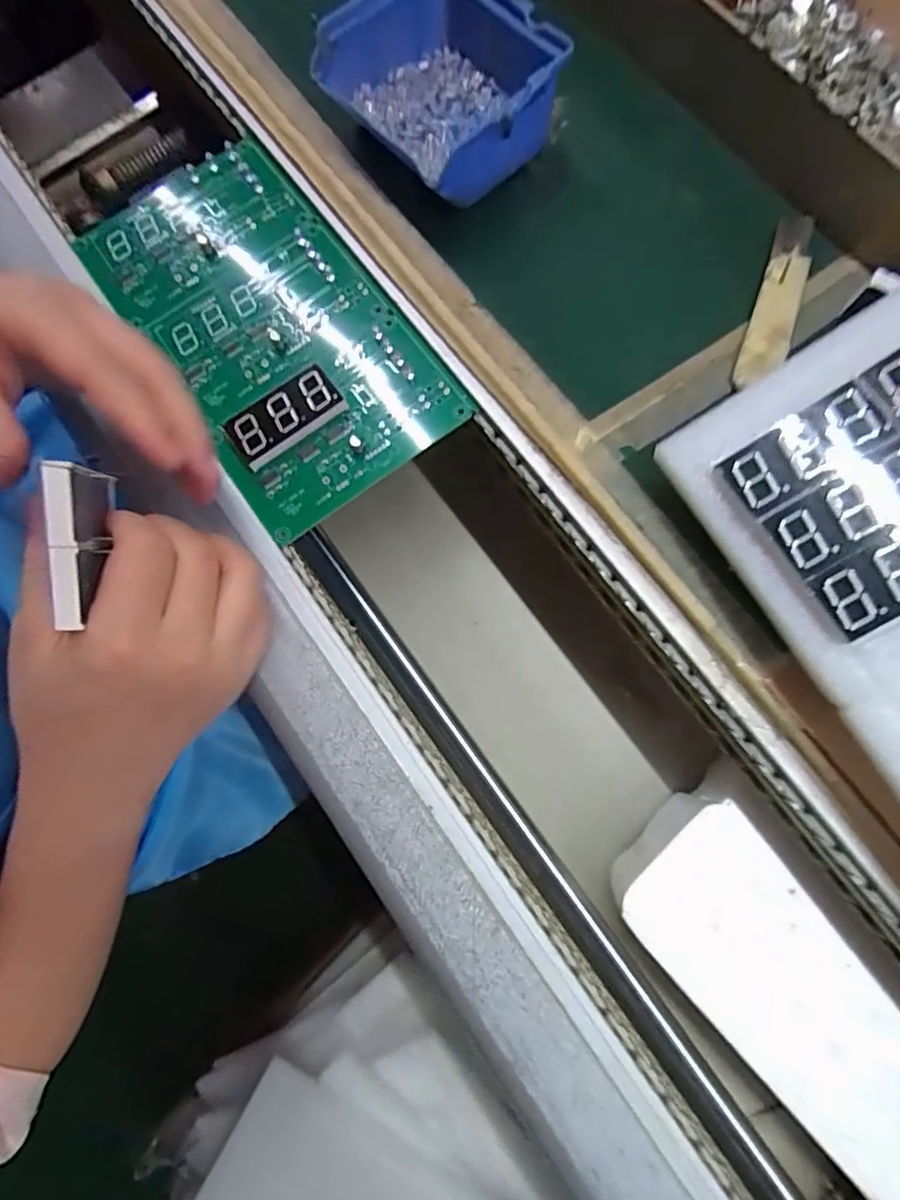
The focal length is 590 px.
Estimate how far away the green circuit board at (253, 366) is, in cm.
32.6
